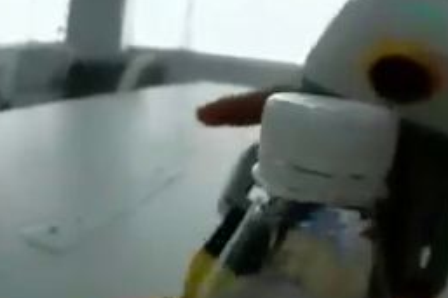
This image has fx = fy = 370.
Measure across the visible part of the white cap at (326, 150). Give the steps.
Real size ≈ 3.1 cm
Edge pixels: (260, 141), (391, 160)
Size in pixels = sqrt((391 - 260)^2 + (160 - 141)^2) = 132 px
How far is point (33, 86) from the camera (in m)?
2.03
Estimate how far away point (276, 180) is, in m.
0.08
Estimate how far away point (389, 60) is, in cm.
12.0
